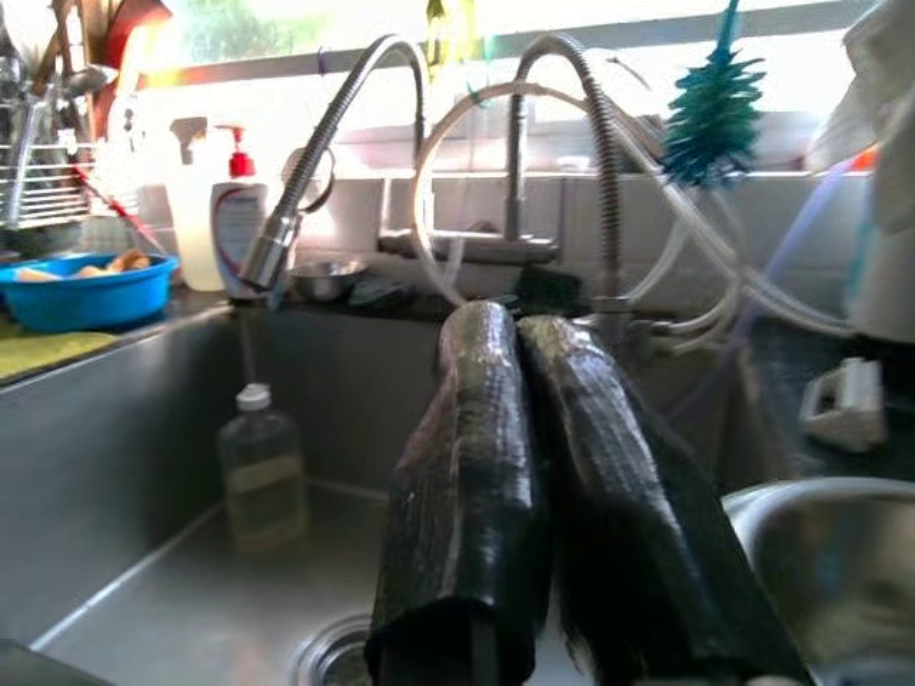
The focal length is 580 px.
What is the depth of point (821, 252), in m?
0.445
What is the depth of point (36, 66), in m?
0.617
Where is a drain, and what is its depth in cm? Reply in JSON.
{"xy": [329, 658], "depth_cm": 44.5}
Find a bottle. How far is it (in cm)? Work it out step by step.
Position in the image: (259, 443)
Edges: (250, 383), (273, 544)
Span in the image = √((273 - 250)² + (544 - 383)²) = 163 px
Real span ≈ 16.7 cm
Depth = focal length · real span / span in the image = 580 · 16.7 / 163 = 59.4 cm
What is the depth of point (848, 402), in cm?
29.0
